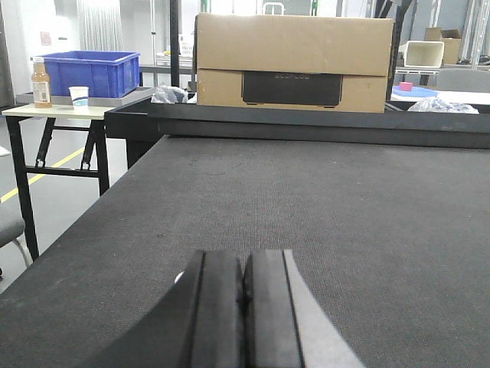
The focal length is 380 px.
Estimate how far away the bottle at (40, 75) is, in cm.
152.7
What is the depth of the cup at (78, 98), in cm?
163.6
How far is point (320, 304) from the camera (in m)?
0.38
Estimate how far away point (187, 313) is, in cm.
8.2
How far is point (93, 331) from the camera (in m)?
0.31
